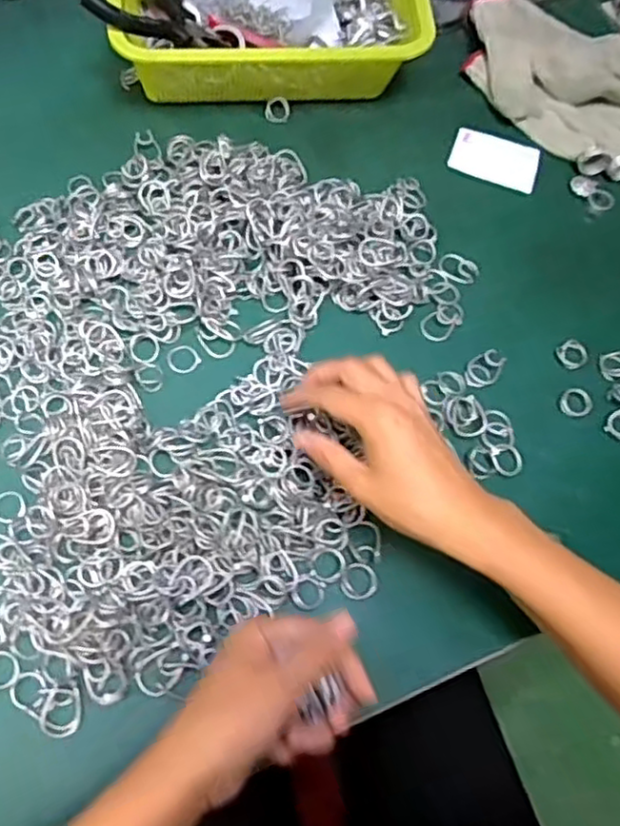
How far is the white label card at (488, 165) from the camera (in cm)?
59.5
